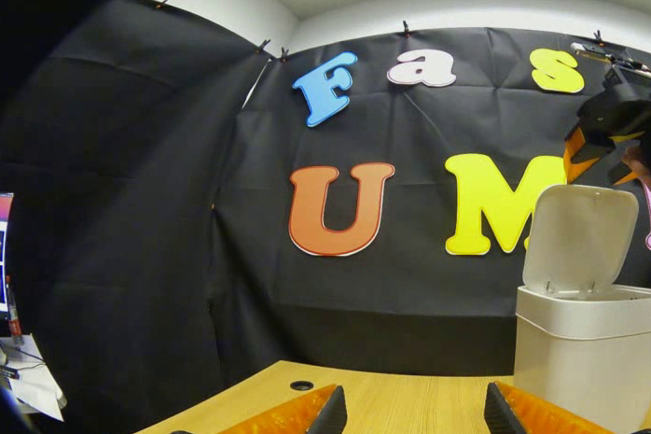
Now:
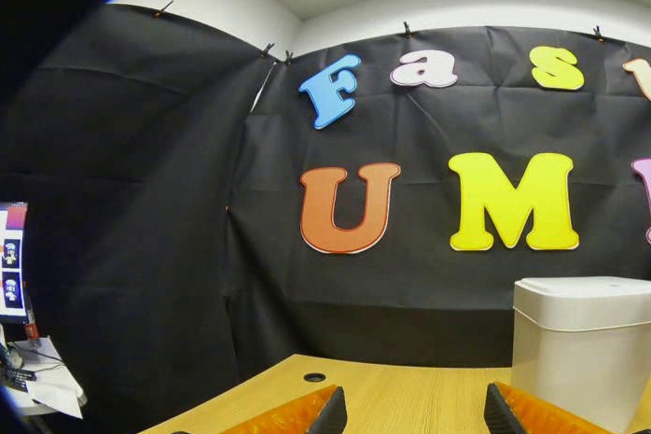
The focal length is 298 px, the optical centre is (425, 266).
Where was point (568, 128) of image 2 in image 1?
[567, 131]
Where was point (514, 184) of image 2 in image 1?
[512, 187]
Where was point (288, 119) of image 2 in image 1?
[280, 115]
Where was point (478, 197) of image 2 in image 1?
[475, 199]
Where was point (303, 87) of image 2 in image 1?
[297, 84]
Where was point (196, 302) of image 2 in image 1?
[179, 304]
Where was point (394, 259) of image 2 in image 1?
[386, 263]
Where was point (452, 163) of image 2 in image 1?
[449, 164]
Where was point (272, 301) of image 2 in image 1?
[258, 304]
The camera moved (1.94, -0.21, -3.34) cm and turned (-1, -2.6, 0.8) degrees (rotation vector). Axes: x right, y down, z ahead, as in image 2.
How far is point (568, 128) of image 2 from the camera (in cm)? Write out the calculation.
Same point in image 1: (567, 131)
Lens distortion: too large to triangulate
Depth by eye ≈ 76.0 cm
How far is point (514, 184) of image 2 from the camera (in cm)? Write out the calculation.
Same point in image 1: (512, 187)
Lens distortion: too large to triangulate
Depth by eye ≈ 78.5 cm
